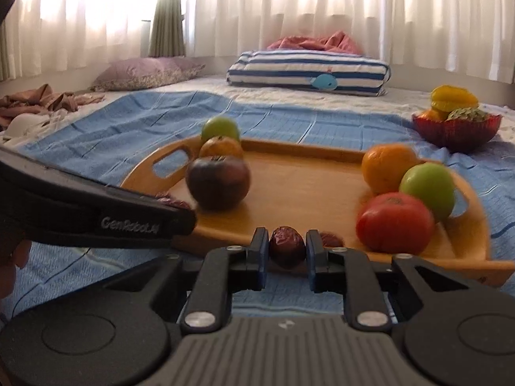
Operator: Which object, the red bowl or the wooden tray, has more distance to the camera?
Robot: The red bowl is the farther one.
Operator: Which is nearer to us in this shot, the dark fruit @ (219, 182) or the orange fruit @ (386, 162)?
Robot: The nearer one is the dark fruit.
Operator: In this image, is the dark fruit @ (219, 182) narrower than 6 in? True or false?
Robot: true
